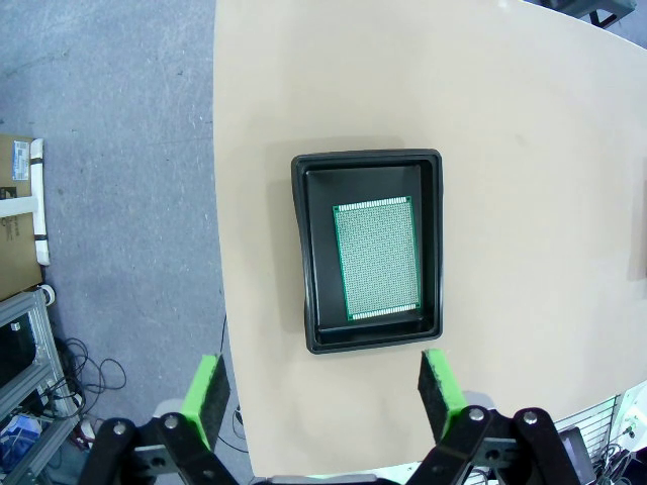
[request] Depth of the spot at (120, 196) from the viewer? Tell me briefly.
[reply] It's roughly 114 centimeters from the lens.
[request] Which object, the spot at (218, 119) or the spot at (36, 185), has more distance to the camera? Tell me briefly.
[reply] It would be the spot at (36, 185).
[request] Compute the depth of the spot at (382, 96) in camera coordinates. Tell me briefly.
[reply] Looks like 34 centimeters.
[request] How far are the spot at (75, 163) and the spot at (254, 461) from each other? Tell me briefly.
[reply] roughly 123 centimeters
